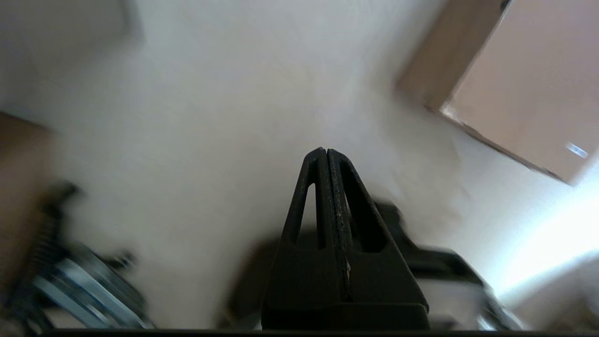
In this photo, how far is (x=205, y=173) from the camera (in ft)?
2.00

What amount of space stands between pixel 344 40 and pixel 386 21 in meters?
0.07

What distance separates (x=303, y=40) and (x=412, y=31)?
181 mm

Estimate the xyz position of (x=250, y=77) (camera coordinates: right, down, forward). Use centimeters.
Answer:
(-8.5, -16.3, 52.4)

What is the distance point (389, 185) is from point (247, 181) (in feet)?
0.98

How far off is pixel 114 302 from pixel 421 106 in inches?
29.94

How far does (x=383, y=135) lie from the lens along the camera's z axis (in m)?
0.59

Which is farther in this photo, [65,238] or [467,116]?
[65,238]

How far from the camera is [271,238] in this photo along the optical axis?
705mm

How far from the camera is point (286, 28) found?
1.606ft

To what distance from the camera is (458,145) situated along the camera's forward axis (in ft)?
2.00

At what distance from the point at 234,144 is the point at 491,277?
77.2 centimetres

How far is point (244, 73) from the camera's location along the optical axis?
51.8 cm

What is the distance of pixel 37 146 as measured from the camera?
0.53m

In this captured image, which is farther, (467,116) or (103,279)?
(103,279)

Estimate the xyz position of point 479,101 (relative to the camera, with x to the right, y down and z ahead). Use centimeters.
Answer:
(27.1, -10.7, 45.4)

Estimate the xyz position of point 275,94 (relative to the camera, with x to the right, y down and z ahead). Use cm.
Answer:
(-4.3, -13.8, 54.1)

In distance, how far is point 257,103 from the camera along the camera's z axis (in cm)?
54.5

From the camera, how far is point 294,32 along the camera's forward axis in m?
0.49

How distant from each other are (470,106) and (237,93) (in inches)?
14.83
